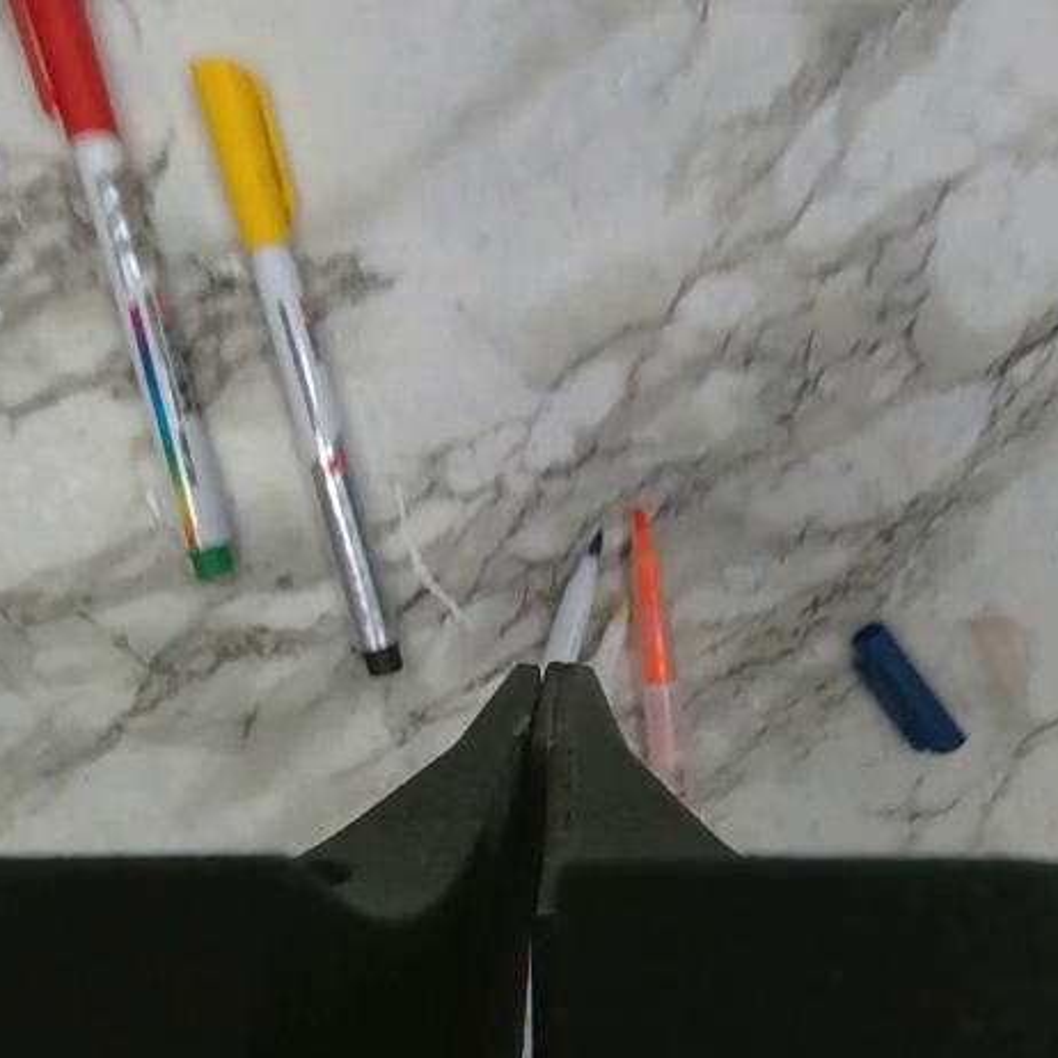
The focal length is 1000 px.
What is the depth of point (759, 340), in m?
0.259
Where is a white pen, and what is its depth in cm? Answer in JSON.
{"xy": [575, 601], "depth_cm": 25.0}
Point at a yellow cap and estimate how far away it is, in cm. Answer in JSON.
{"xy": [232, 92], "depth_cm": 21.9}
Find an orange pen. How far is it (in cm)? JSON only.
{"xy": [649, 608], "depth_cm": 25.5}
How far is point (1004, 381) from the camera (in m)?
0.274
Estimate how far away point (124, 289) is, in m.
0.220
